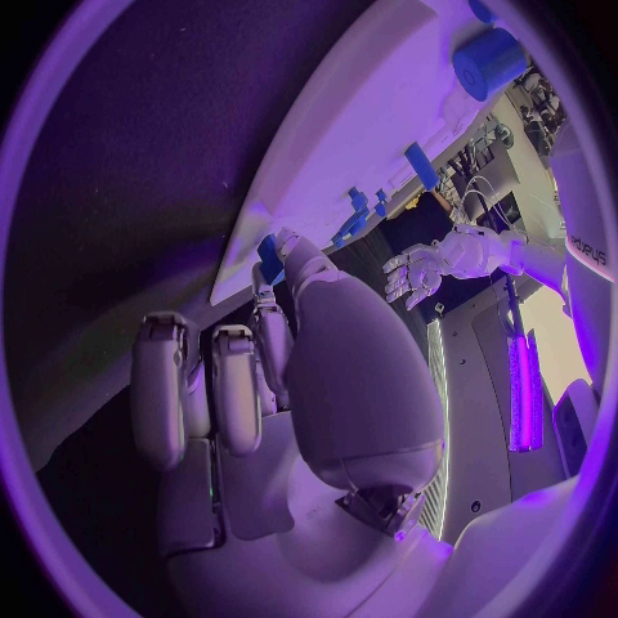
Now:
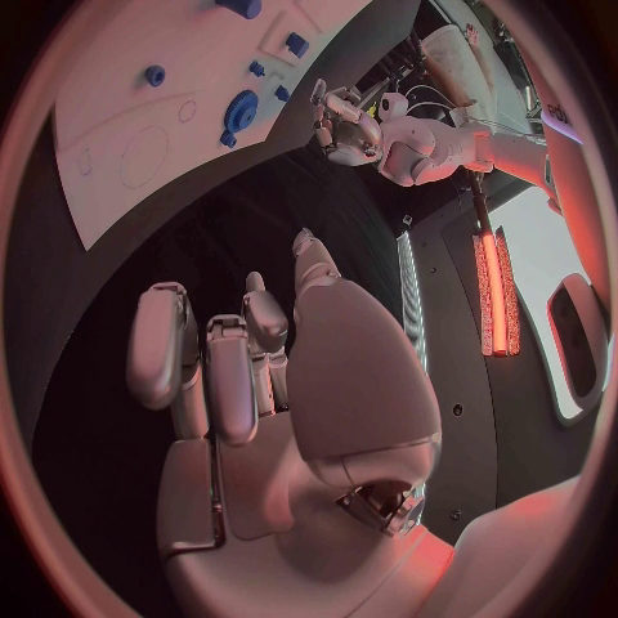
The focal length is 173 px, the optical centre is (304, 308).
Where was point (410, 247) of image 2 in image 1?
[440, 336]
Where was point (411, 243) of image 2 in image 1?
[441, 333]
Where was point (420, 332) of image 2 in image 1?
[445, 424]
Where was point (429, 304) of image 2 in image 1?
[456, 396]
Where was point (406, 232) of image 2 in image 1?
[437, 319]
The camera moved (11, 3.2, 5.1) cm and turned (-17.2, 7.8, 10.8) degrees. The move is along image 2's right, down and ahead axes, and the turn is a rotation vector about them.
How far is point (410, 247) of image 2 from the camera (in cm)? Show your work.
Match in image 1: (440, 336)
Lens distortion: too large to triangulate
Depth by eye ≈ 211.0 cm
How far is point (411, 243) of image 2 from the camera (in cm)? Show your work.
Match in image 1: (441, 333)
Lens distortion: too large to triangulate
Depth by eye ≈ 214.0 cm
